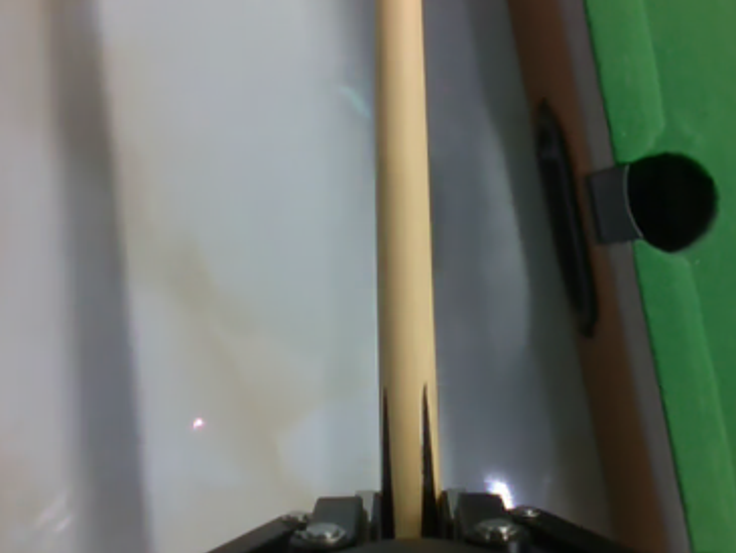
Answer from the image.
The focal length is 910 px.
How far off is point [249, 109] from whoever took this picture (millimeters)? Approximately 356mm.
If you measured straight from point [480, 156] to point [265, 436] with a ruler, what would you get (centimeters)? It's about 14.1cm.
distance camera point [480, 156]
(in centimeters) 36.0cm from the camera.
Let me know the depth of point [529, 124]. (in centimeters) Around 35.9cm.
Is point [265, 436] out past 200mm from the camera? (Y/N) Y
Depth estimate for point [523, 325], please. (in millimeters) Roughly 366mm from the viewpoint.
